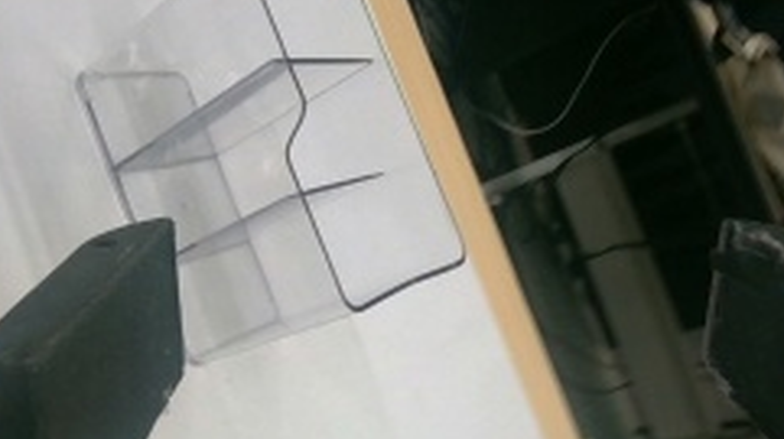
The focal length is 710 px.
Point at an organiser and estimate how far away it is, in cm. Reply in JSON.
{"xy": [261, 134], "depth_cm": 23.2}
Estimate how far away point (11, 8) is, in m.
0.27
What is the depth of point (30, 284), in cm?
23.8
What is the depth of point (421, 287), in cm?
41.8
